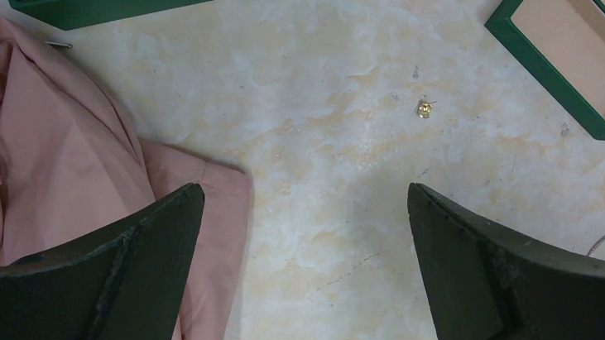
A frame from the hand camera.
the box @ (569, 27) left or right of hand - Right.
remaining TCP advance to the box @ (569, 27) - 0.19m.
